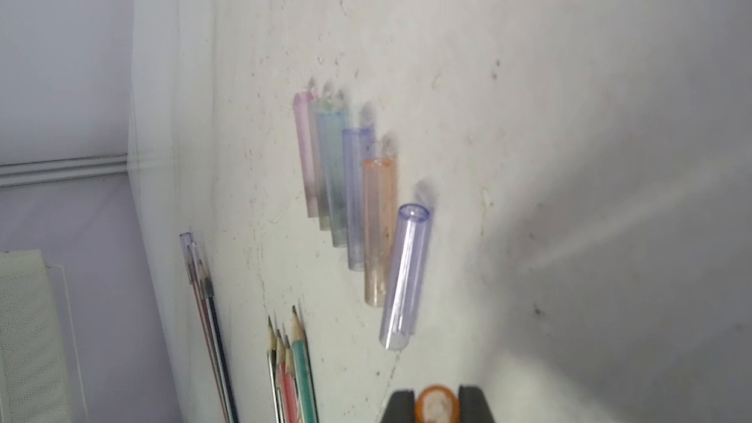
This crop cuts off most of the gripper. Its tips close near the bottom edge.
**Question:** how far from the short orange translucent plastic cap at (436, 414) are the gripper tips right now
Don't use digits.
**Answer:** ten millimetres

